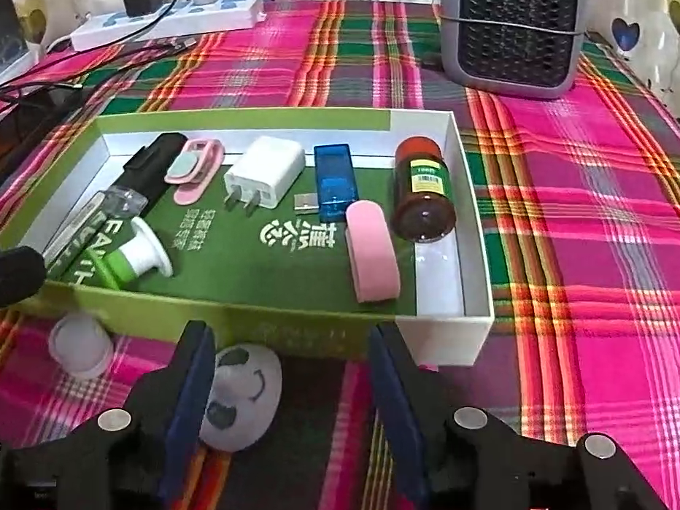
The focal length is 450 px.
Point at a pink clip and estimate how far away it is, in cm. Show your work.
Position in the image: (199, 174)
Endpoints: (173, 200), (213, 139)
Size in pixels = √((213 - 173)² + (200 - 139)²) = 73 px
Real size ≈ 4.4 cm
Depth = focal length × real size / size in pixels = 450 × 4.4 / 73 = 27.1 cm
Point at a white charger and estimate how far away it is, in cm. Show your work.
Position in the image: (272, 163)
Endpoints: (242, 201), (287, 139)
Size in pixels = √((287 - 242)² + (201 - 139)²) = 77 px
Real size ≈ 4.5 cm
Depth = focal length × real size / size in pixels = 450 × 4.5 / 77 = 26.3 cm
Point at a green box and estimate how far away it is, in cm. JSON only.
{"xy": [446, 331], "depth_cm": 15.3}
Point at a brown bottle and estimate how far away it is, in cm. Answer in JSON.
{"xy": [422, 213], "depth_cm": 20.5}
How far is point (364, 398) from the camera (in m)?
0.167
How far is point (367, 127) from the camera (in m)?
0.260
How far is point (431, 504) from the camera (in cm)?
6.2
